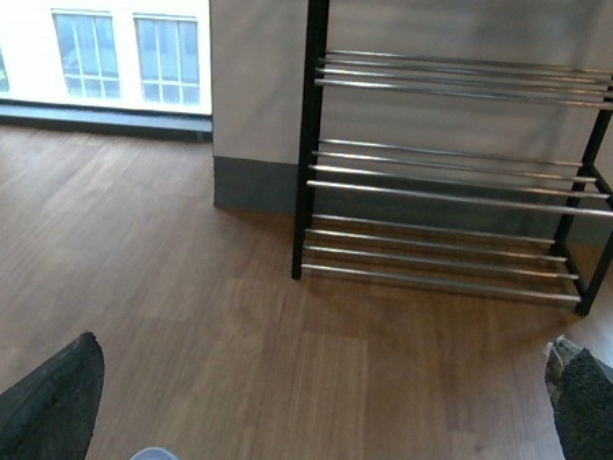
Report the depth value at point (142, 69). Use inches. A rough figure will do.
That's 58 in.
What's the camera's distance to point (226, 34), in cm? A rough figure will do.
The depth is 97 cm.
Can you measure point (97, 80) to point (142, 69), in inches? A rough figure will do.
Looks like 6 in.
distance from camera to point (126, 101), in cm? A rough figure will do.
153 cm from the camera.
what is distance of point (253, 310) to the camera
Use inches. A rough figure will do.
Its depth is about 35 in.
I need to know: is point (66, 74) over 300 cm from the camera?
no
